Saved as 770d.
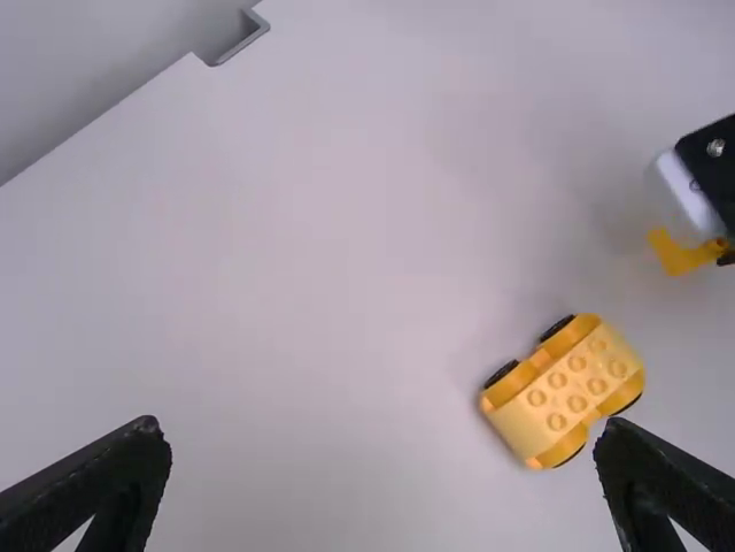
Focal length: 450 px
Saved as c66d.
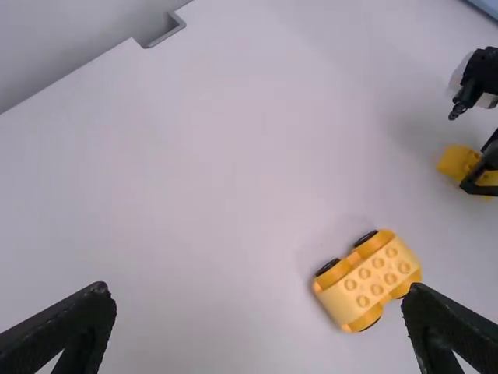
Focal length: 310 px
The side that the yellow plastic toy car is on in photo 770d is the right.
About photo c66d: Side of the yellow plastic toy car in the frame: right.
